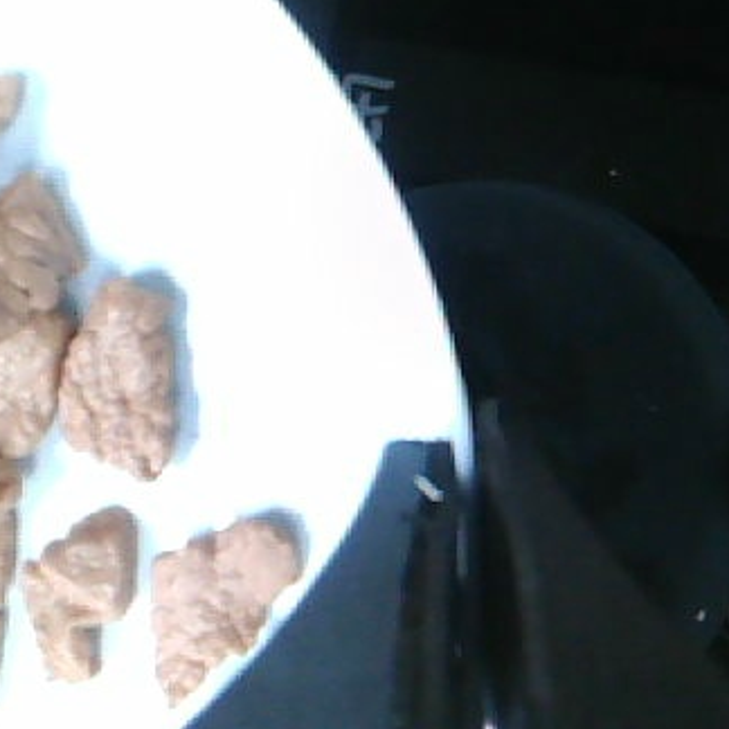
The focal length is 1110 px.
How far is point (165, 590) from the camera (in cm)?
14.1
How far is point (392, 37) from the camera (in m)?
0.26
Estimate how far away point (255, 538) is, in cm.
13.4
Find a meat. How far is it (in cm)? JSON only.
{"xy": [118, 410], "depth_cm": 14.0}
